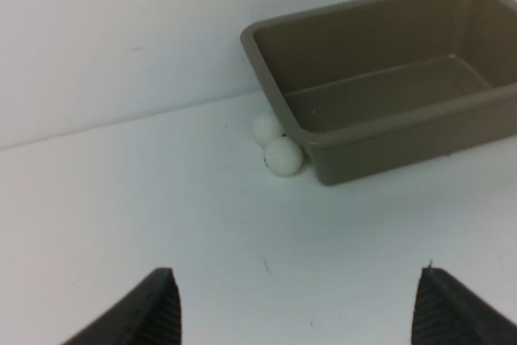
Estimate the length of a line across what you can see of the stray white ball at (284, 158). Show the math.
Real size ≈ 3.9 cm
Endpoints: (268, 142), (297, 171)
Size in the image = √((297 - 268)² + (171 - 142)²) = 41 px
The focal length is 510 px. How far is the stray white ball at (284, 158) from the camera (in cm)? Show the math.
Distance = focal length · real size / size in the image = 510 · 3.9 / 41 = 48.5 cm
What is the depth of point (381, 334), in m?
0.391
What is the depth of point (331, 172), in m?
0.477
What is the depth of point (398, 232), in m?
0.461
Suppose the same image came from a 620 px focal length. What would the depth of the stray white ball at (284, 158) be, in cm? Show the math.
Distance = focal length · real size / size in the image = 620 · 3.9 / 41 = 59.0 cm
